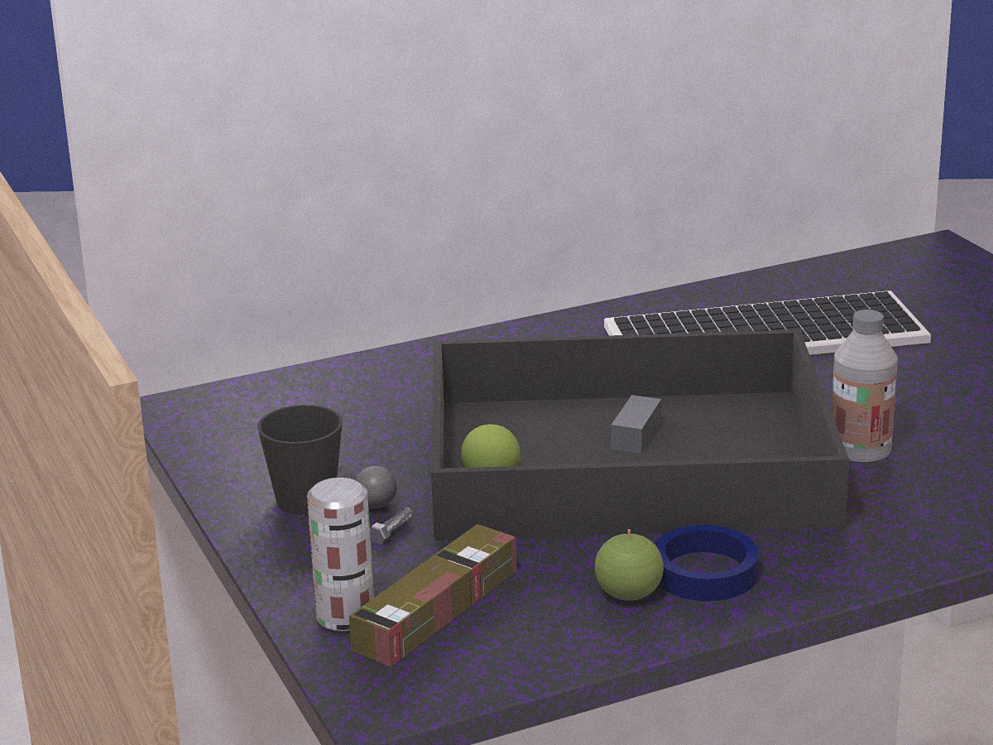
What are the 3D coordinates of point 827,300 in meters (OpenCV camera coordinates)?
(0.397, -0.086, 2.367)

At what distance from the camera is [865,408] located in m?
2.011

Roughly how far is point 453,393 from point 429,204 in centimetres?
27.1

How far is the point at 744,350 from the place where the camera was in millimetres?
2157

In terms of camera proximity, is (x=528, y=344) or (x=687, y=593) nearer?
(x=687, y=593)

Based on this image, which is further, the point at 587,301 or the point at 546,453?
the point at 587,301

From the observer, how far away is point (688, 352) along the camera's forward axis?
84.92 inches

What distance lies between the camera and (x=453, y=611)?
70.31 inches

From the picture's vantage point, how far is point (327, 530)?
172.5 centimetres

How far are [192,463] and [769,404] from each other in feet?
2.055

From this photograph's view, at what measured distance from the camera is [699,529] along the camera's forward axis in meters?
1.876

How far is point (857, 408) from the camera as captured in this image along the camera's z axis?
201.3 cm

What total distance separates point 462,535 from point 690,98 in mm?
797

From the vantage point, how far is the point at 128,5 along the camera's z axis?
2086 mm

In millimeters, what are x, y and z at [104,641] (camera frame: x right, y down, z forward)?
(-328, 225, 1652)

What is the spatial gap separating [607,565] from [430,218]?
679mm

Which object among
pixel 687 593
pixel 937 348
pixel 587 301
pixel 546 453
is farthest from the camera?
pixel 587 301
